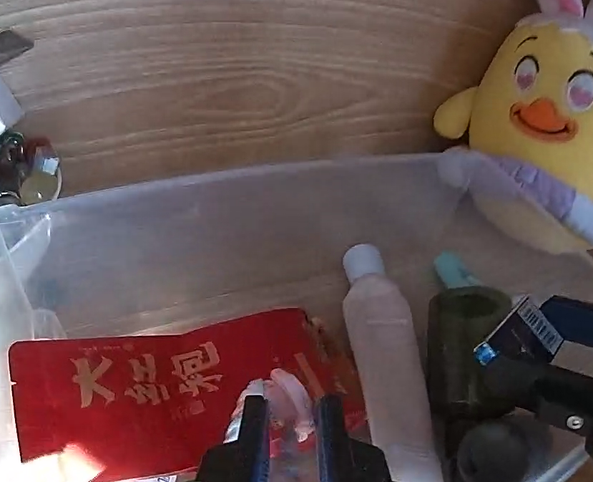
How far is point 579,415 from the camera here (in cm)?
10.5

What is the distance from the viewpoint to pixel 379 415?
154mm

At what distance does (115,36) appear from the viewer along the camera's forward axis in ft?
0.698

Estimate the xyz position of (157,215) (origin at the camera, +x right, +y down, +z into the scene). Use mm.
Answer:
(-56, -11, 172)

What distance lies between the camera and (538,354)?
0.492 ft

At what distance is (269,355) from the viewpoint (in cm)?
16.2

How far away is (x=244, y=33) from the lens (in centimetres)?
24.6

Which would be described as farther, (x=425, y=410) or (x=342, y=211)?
(x=342, y=211)

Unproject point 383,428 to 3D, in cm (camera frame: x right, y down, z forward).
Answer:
(3.2, 6.8, 14.9)

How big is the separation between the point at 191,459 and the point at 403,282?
0.169 metres

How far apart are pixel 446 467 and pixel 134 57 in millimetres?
255

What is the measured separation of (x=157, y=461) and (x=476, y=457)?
0.105 meters

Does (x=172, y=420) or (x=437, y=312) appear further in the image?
(x=437, y=312)

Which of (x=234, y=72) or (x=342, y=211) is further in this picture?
(x=234, y=72)

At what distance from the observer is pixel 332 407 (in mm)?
105

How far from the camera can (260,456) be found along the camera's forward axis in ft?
0.288

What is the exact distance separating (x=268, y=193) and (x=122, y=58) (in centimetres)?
12.6
